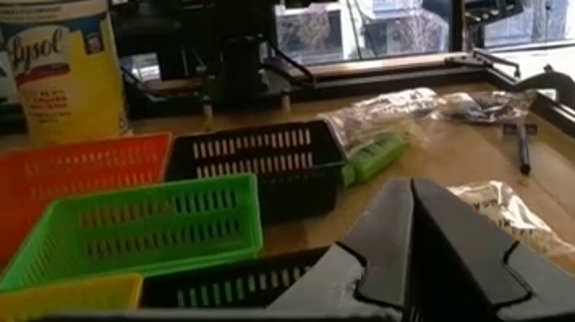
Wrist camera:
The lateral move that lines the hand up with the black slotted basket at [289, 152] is 91 mm to the left.
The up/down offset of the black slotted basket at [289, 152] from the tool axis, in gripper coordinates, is 177 mm down.
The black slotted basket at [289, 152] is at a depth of 533 mm.
